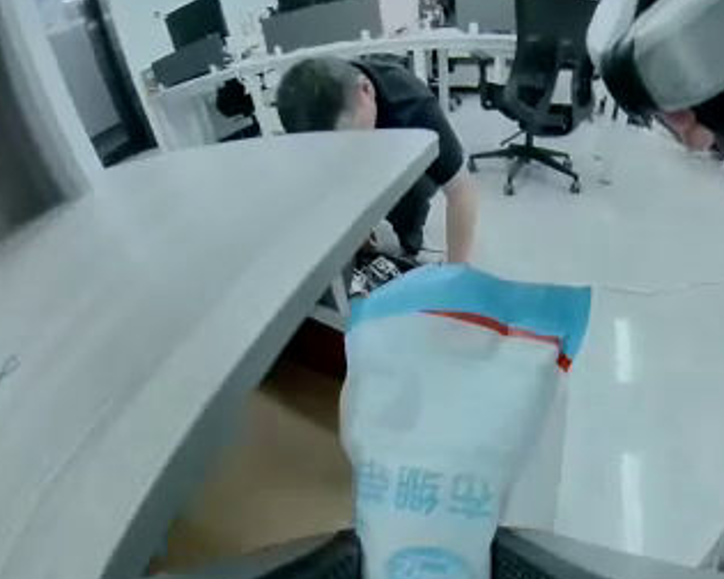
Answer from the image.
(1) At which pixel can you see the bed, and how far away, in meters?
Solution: Not in this picture.
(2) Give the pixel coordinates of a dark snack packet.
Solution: Not in frame.
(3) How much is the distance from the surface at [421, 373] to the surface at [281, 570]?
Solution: 0.075m.
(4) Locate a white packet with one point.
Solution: [460, 430]
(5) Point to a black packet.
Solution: Black packet not found.
